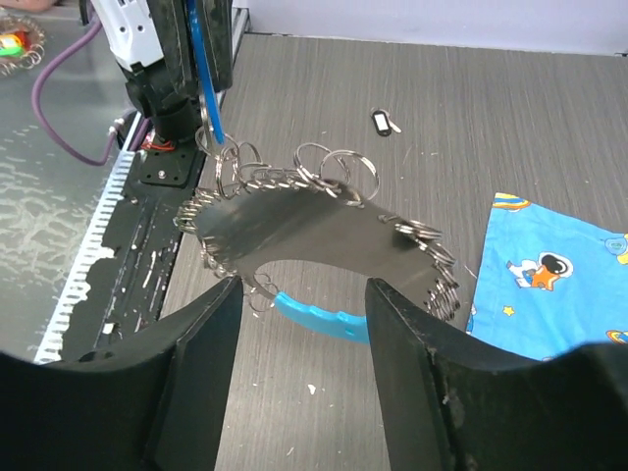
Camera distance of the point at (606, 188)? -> 533 millimetres
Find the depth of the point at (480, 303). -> 451 millimetres
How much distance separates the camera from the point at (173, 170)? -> 550 millimetres
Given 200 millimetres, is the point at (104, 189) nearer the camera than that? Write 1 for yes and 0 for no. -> 0
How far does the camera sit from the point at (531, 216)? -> 510 millimetres
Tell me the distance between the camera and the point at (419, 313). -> 105 millimetres
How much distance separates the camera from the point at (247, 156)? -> 572 millimetres
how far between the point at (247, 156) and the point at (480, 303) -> 374 millimetres
